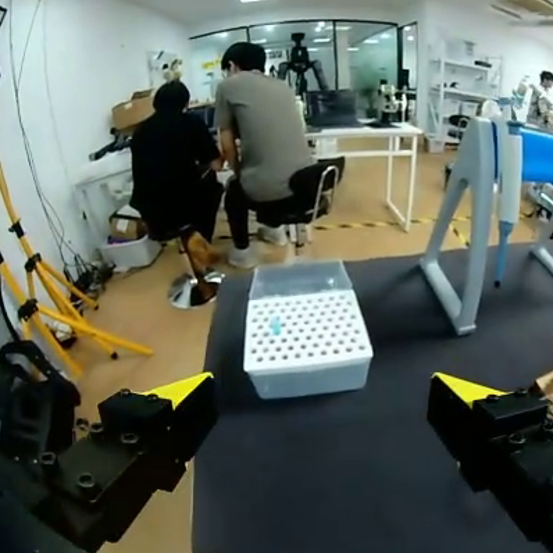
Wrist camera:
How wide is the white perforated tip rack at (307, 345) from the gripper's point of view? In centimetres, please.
Around 13.1 centimetres
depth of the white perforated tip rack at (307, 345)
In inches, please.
Around 11.7 inches
